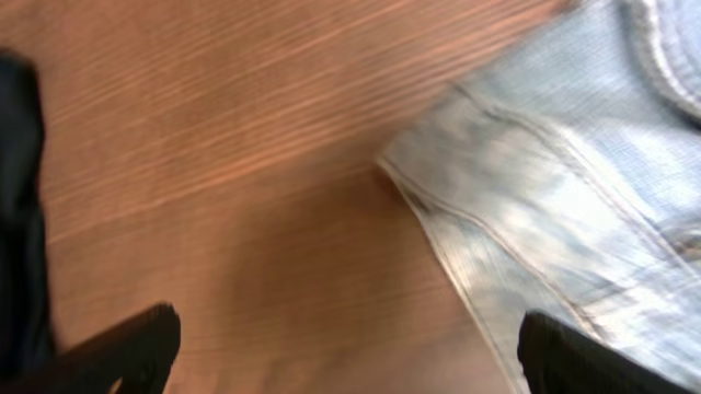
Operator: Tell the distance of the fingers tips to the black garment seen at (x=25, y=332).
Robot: The black garment seen at (x=25, y=332) is 200 mm away.
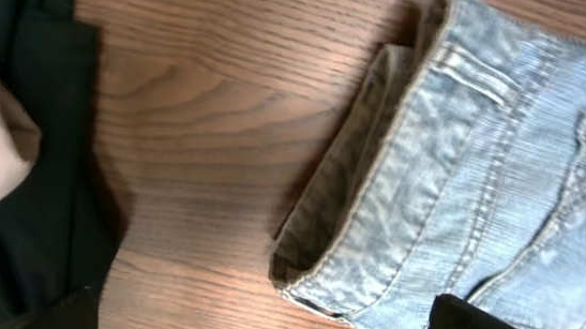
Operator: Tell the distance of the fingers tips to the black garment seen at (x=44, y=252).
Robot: The black garment seen at (x=44, y=252) is 161 mm away.
